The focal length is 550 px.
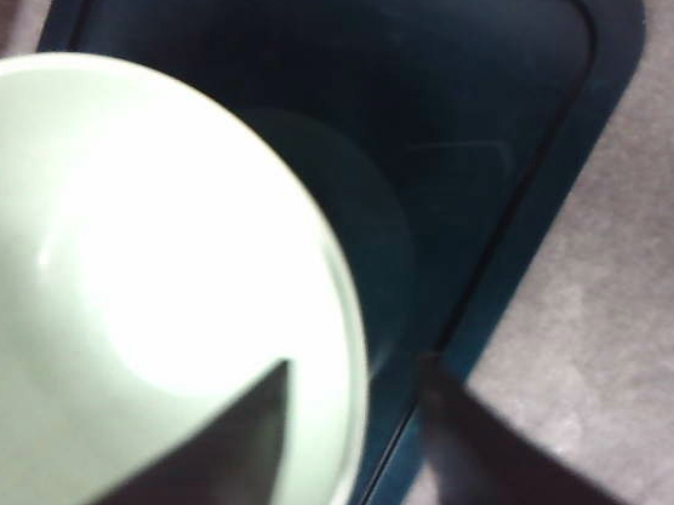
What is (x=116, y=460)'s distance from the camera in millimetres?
167

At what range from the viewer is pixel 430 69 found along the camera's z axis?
14.8cm

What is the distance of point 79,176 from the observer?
0.459 ft

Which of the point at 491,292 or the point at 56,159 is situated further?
the point at 491,292

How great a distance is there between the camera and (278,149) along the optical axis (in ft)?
0.53

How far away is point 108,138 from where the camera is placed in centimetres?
13.0

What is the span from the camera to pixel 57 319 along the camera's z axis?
0.17 metres

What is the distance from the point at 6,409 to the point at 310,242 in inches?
4.52

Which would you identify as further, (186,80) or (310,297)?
(186,80)

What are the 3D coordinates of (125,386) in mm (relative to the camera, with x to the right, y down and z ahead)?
(-65, 42, 173)

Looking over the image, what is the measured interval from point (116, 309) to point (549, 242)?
128mm

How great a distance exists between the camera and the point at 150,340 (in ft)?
0.56

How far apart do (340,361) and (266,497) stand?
0.090 ft

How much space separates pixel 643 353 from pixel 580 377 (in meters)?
0.02

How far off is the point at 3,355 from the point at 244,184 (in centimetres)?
8.8

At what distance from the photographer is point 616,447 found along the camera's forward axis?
0.16m

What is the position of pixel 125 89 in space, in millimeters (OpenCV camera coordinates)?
(-42, -33, 111)

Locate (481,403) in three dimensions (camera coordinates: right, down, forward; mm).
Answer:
(27, 28, 101)

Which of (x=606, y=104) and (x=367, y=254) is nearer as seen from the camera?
(x=606, y=104)

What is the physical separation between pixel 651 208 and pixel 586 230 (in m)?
0.02

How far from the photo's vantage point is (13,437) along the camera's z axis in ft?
0.53
